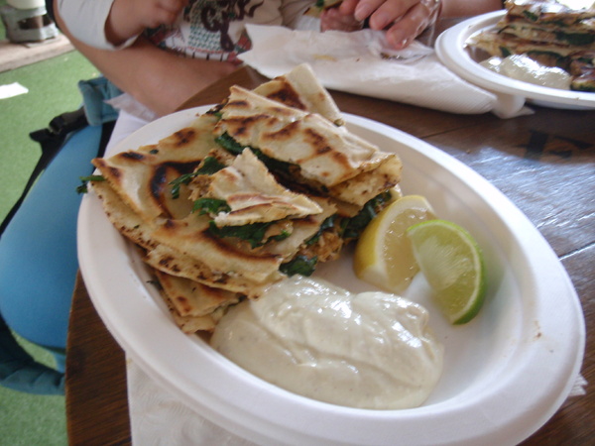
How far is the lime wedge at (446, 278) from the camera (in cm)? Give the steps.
Edges: (428, 220), (473, 318)
True size ≈ 4.9 cm
Size in pixels = √((473 - 428)² + (318 - 220)²) = 108 px
Focal length ≈ 610 px
Depth = focal length × true size / size in pixels = 610 × 4.9 / 108 = 27.7 cm
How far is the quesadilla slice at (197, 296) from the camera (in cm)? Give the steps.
Edges: (155, 274), (238, 299)
True size ≈ 3.7 cm
Size in pixels = √((238 - 155)² + (299 - 274)²) = 87 px
Depth = focal length × true size / size in pixels = 610 × 3.7 / 87 = 25.9 cm
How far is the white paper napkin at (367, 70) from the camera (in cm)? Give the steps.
Edges: (240, 55), (532, 112)
True size ≈ 21.2 cm
Size in pixels = √((532 - 240)² + (112 - 55)²) = 298 px
Depth = focal length × true size / size in pixels = 610 × 21.2 / 298 = 43.4 cm
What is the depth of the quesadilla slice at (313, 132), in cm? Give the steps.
Edges: (230, 90), (377, 166)
True size ≈ 8.3 cm
Size in pixels = √((377 - 230)² + (166 - 90)²) = 165 px
Depth = focal length × true size / size in pixels = 610 × 8.3 / 165 = 30.7 cm
